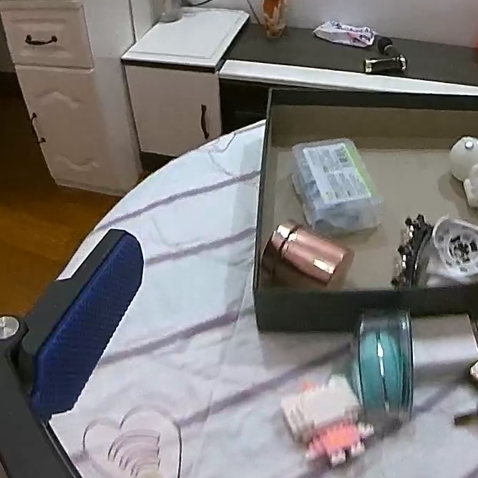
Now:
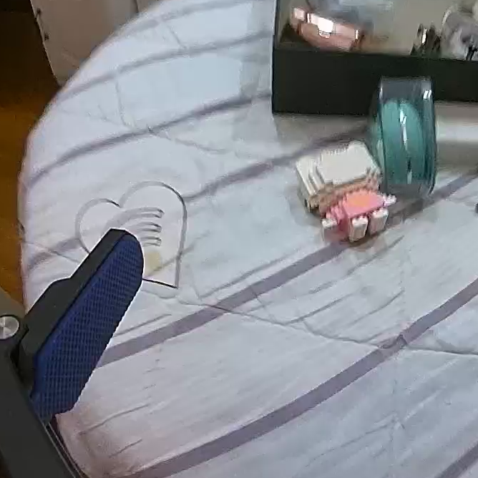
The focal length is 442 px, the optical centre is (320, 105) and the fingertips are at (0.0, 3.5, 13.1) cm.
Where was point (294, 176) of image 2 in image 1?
[279, 405]
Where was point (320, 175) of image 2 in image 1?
[302, 415]
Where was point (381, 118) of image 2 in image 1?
[360, 353]
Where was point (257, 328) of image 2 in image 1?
out of view
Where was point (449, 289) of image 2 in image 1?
out of view
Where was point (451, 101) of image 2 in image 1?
[432, 317]
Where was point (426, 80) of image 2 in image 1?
[405, 313]
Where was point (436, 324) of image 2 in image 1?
out of view
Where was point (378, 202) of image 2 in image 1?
[355, 437]
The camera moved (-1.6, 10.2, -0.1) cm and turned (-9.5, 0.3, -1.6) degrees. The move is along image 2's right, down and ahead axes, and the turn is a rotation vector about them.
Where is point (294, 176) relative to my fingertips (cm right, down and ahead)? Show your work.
Same point in image 1: (279, 405)
Lens distortion: too large to triangulate
Depth by eye ≈ 25.6 cm
Right of the camera = (x - centre x) · depth / focal length = (294 - 320) · 25.6 / 442 = -1.5 cm
Down from the camera = (y - centre y) · depth / focal length = (176 - 105) · 25.6 / 442 = 4.1 cm
Offset = (right, down, depth) - fingertips = (-1.5, 4.1, 25.6) - (0.0, 3.5, 13.1) = (-1.5, 0.6, 12.5) cm
Would closing now pinch that exact spot? no
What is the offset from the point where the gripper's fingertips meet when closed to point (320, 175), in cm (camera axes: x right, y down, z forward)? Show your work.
Same point in image 1: (302, 415)
Lens distortion: too large to triangulate
Depth by eye ≈ 23.2 cm
Right of the camera = (x - centre x) · depth / focal length = (320 - 320) · 23.2 / 442 = 0.0 cm
Down from the camera = (y - centre y) · depth / focal length = (175 - 105) · 23.2 / 442 = 3.7 cm
Offset = (right, down, depth) - fingertips = (0.0, 3.7, 23.2) - (0.0, 3.5, 13.1) = (0.0, 0.2, 10.1) cm
Would closing now pinch that exact spot? no
